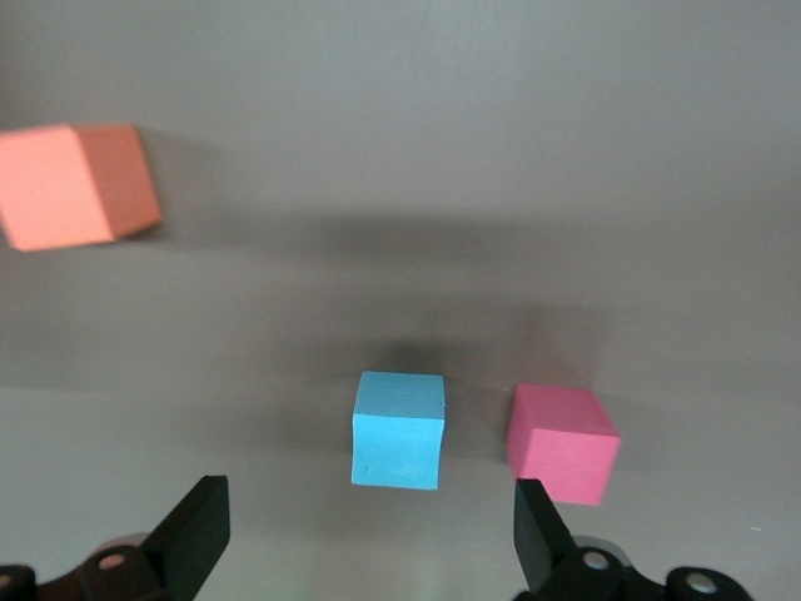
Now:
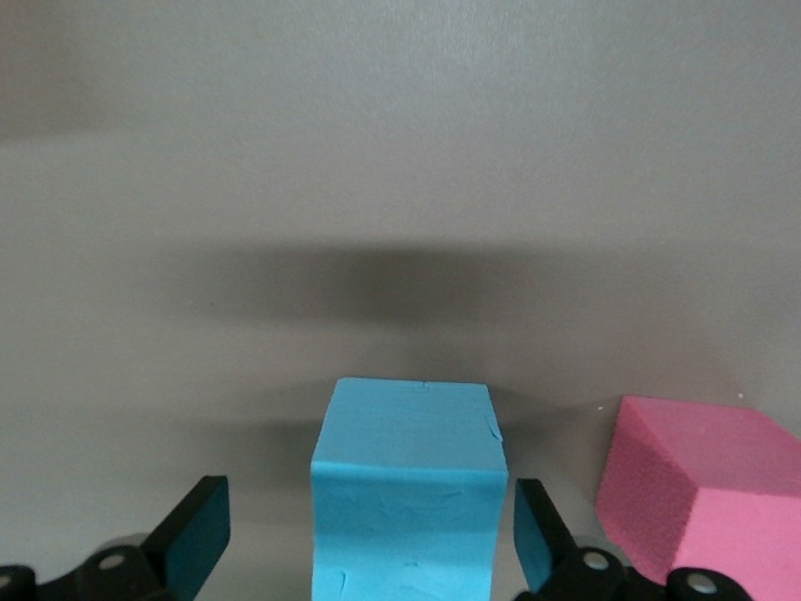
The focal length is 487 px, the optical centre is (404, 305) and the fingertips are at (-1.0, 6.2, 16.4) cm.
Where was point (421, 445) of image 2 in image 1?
[405, 407]
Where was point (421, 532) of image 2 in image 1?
[405, 448]
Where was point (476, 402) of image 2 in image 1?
[435, 385]
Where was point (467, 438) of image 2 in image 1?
[428, 404]
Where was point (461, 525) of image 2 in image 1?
[423, 445]
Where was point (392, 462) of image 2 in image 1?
[391, 414]
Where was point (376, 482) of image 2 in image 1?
[383, 424]
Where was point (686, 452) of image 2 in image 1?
[538, 412]
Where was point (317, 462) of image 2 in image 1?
[356, 414]
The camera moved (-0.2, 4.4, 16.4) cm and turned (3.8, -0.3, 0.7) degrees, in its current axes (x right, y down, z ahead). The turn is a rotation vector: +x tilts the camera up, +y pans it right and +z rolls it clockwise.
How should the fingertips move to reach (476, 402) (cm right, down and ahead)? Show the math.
Same point in image 1: (435, 385)
Lens distortion: small
Corrected for the turn = (435, 385) rotated by (-3.8, 0.3, -0.7) degrees = (439, 418)
Disparity in x = 439 − 476 = -37 px
Pixels from centre = 439 − 404 = 35 px
Depth = (focal length × move right − pixels from centre × move ahead) / disparity = (487 × (-0.2) − 35 × 16.4) / (-37) = (-97.4 − 574) / (-37) = -671.4 / (-37) = 18.1 cm
Right of the camera = (x − centre x) × depth / focal length = (476 − 404) × 18.1 / 487 = 2.7 cm
Down from the camera = (y − centre y) × depth / focal length = (402 − 305) × 18.1 / 487 = 3.6 cm
Offset = (right, down, depth) − fingertips = (2.7, 3.6, 18.1) − (-1.0, 6.2, 16.4) = (3.7, -2.6, 1.7) cm
Would the fingertips close on that exact spot? no
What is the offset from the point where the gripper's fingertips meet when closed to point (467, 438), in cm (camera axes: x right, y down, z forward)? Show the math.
Same point in image 1: (428, 404)
Lens distortion: small
Corrected for the turn = (428, 404) rotated by (-3.8, 0.3, -0.7) degrees = (432, 438)
Disparity in x = 432 − 467 = -35 px
Pixels from centre = 432 − 404 = 28 px
Depth = (focal length × move right − pixels from centre × move ahead) / disparity = (487 × (-0.2) − 28 × 16.4) / (-35) = (-97.4 − 459.2) / (-35) = -556.6 / (-35) = 15.9 cm
Right of the camera = (x − centre x) × depth / focal length = (467 − 404) × 15.9 / 487 = 2.1 cm
Down from the camera = (y − centre y) × depth / focal length = (438 − 305) × 15.9 / 487 = 4.3 cm
Offset = (right, down, depth) − fingertips = (2.1, 4.3, 15.9) − (-1.0, 6.2, 16.4) = (3.1, -1.9, -0.5) cm
Would the fingertips close on that exact spot? no
